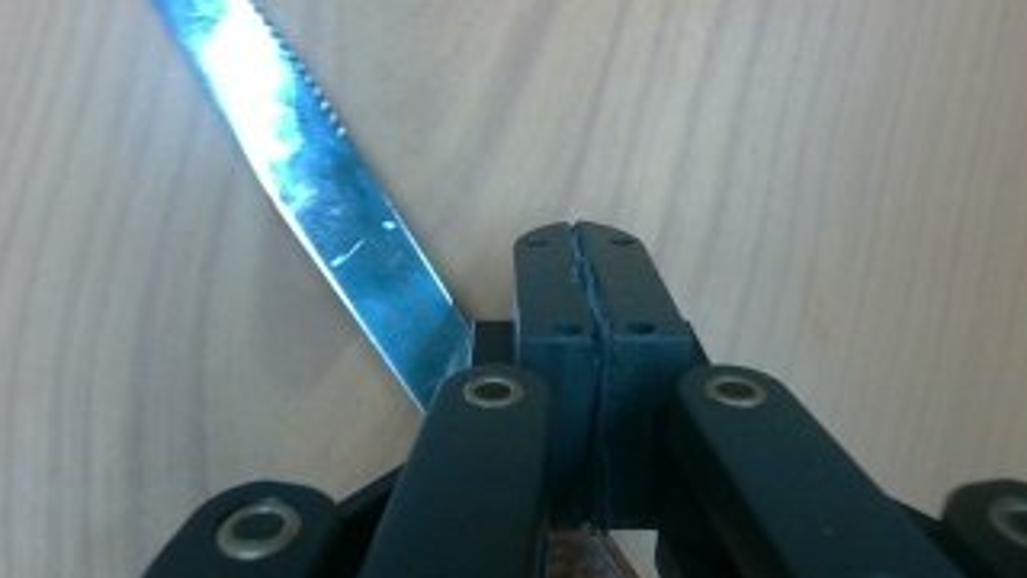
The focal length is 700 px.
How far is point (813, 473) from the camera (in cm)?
6.2
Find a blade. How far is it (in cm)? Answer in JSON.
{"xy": [312, 171], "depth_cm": 11.4}
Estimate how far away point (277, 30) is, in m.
0.114
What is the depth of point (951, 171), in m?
0.124
